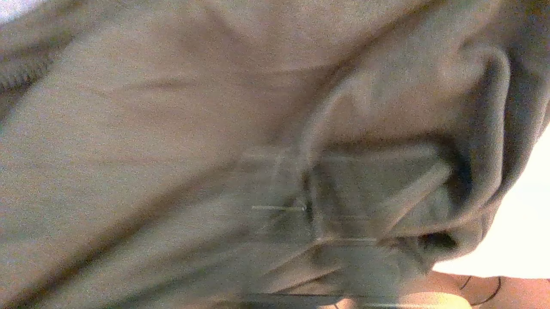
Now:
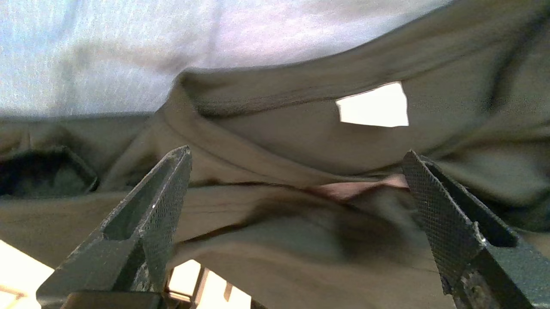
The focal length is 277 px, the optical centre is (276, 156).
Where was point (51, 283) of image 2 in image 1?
on the gripper
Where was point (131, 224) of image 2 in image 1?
on the gripper
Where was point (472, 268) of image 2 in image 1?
on the gripper
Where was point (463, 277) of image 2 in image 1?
on the gripper
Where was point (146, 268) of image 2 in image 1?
on the gripper
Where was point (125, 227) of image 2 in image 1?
on the gripper
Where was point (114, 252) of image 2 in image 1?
on the gripper
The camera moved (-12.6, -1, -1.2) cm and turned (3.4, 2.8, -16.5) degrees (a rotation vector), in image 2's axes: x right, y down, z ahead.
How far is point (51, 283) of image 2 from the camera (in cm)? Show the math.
In image 1: it moves with the camera, so can't triangulate
Estimated depth ≈ 5.8 cm
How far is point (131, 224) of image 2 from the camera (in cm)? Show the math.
In image 1: it moves with the camera, so can't triangulate
Estimated depth ≈ 7.5 cm
